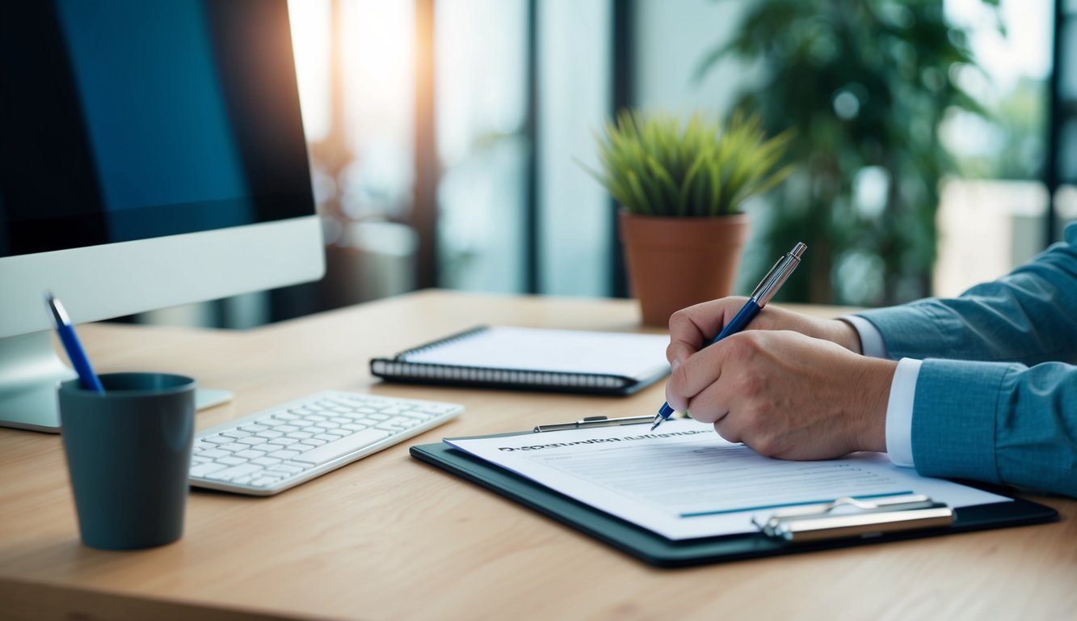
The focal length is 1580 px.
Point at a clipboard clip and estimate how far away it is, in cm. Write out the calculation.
Position in the image: (856, 517)
Opposite edges: (756, 526), (952, 509)
Size in pixels = √((952 - 756)² + (526 - 509)²) = 197 px
Physical size ≈ 8.8 cm
Depth = focal length · physical size / size in pixels = 1580 · 8.8 / 197 = 70.6 cm
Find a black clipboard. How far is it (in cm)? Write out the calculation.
Position in the image: (696, 547)
Opposite edges: (410, 449), (1051, 520)
Size in pixels = √((1051 - 410)² + (520 - 449)²) = 645 px
Physical size ≈ 29.4 cm
Depth = focal length · physical size / size in pixels = 1580 · 29.4 / 645 = 72.0 cm
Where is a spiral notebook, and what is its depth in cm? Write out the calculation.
Position in the image: (534, 361)
Opposite edges: (371, 361), (663, 361)
Size in pixels = 663 - 371 = 292 px
Physical size ≈ 19.1 cm
Depth = focal length · physical size / size in pixels = 1580 · 19.1 / 292 = 103.3 cm
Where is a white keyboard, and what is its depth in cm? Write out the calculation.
Position in the image: (307, 440)
Opposite edges: (191, 468), (462, 406)
Size in pixels = √((462 - 191)² + (468 - 406)²) = 278 px
Physical size ≈ 14.8 cm
Depth = focal length · physical size / size in pixels = 1580 · 14.8 / 278 = 84.1 cm
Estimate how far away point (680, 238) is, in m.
1.22
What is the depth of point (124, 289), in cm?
91.1
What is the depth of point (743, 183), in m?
1.24
